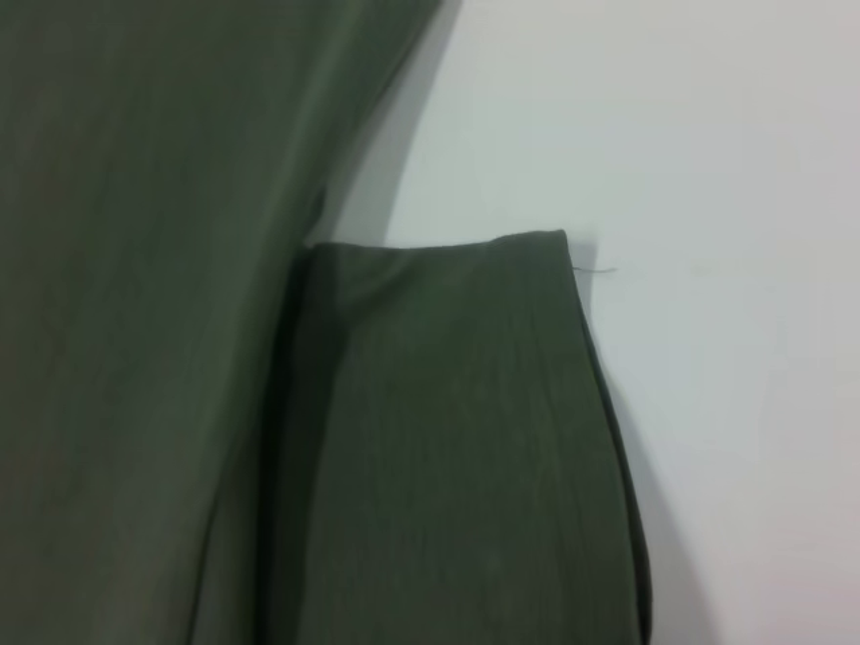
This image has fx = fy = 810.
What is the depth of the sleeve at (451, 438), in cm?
22.4
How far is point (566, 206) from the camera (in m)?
0.254
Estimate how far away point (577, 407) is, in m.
0.223
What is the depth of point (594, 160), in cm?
26.1
